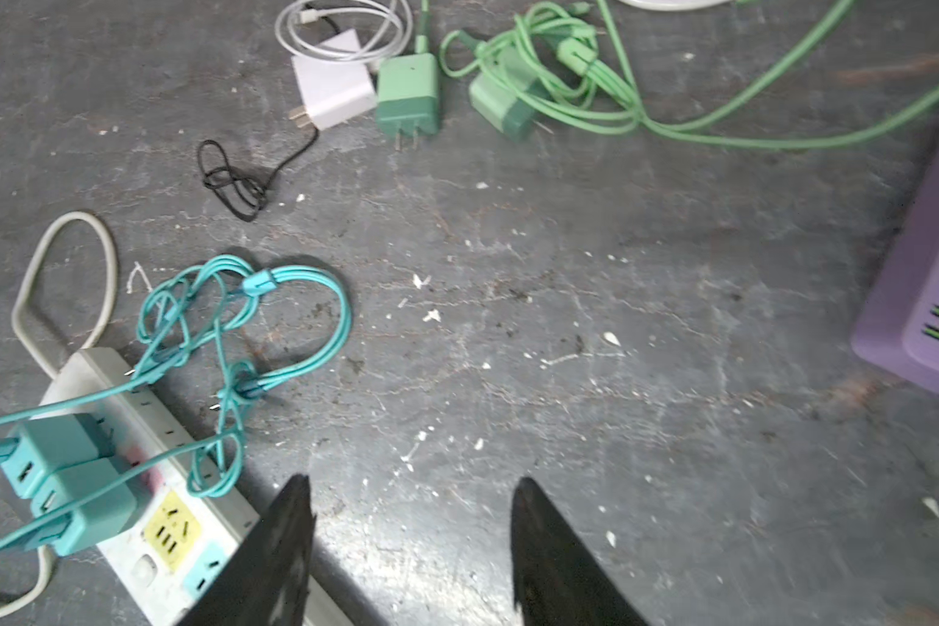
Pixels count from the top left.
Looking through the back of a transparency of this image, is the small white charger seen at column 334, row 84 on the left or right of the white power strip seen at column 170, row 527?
left
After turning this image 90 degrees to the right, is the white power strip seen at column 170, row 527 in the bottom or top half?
top
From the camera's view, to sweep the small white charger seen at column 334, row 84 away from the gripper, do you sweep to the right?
no
